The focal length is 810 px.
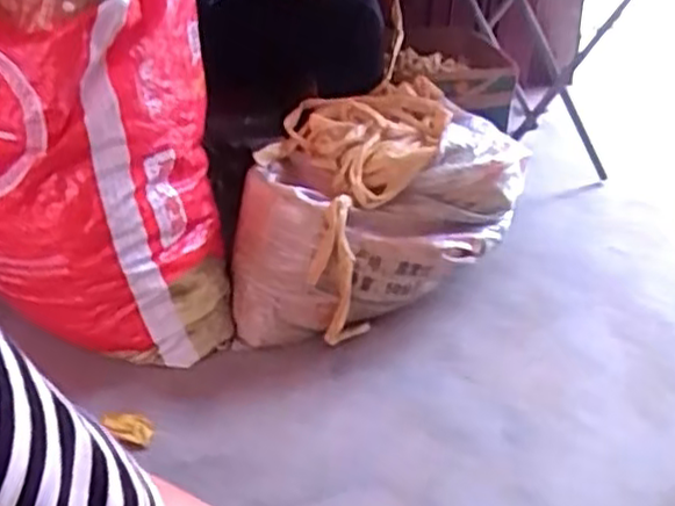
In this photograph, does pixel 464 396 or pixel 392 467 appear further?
pixel 464 396

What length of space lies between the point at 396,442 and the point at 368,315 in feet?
0.77

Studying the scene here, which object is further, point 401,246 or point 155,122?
point 401,246

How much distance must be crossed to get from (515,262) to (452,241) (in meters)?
0.18

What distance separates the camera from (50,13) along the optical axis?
0.99 m

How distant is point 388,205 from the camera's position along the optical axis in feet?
3.95

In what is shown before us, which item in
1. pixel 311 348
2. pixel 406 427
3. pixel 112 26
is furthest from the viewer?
pixel 311 348

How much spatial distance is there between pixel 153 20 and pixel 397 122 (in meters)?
0.43

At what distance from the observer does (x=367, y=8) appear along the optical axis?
1.34 meters

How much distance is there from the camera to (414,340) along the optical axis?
124.6 cm

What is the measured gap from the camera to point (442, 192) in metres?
1.23

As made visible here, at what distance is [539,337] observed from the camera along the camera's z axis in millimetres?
1270

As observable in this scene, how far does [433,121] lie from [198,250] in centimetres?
43.7

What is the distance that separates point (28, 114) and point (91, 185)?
4.47 inches

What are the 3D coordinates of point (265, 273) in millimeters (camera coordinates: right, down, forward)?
(-107, 30, 1208)

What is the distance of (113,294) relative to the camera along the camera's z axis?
1113 millimetres

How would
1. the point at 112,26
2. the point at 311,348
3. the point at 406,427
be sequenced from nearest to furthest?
the point at 112,26
the point at 406,427
the point at 311,348

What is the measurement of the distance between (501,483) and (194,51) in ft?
2.31

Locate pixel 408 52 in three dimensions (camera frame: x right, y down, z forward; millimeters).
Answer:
(136, -384, 1552)

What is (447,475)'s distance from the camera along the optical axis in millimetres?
1030

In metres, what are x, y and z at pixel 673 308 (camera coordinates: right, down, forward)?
(0.576, 0.095, 1.375)

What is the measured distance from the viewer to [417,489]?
1015 millimetres

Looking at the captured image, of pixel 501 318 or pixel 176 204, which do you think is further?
pixel 501 318
